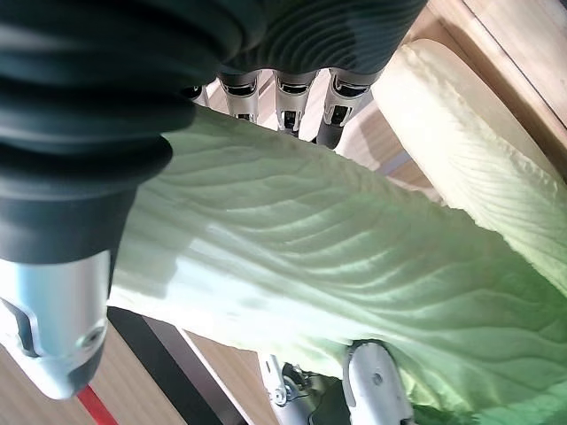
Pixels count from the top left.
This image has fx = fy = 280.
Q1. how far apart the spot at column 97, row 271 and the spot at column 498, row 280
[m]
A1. 0.14

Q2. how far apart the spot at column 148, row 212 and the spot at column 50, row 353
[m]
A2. 0.05

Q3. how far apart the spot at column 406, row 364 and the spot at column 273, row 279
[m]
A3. 0.06

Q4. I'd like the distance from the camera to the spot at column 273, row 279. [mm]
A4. 107

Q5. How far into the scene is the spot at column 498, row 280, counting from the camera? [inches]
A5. 4

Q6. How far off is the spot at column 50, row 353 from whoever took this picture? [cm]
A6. 7

